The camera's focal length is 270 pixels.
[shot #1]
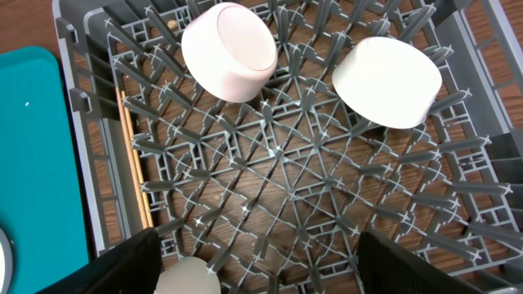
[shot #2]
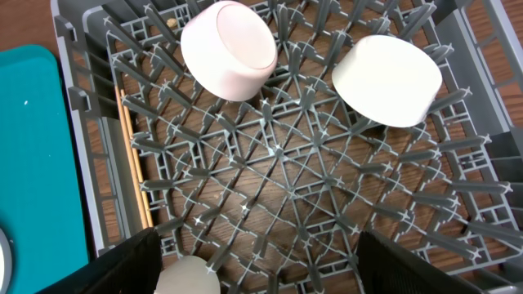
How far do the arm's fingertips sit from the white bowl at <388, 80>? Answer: 241 mm.
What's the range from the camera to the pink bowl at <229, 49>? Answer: 277 mm.
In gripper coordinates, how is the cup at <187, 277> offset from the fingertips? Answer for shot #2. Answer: 79 mm left / 179 mm down / 130 mm forward.
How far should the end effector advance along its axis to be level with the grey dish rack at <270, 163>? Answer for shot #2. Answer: 257 mm.
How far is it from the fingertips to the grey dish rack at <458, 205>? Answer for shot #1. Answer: 264 mm.
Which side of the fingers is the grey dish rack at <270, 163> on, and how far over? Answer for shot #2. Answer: 13 mm right.
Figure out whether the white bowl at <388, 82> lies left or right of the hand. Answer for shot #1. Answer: Right.
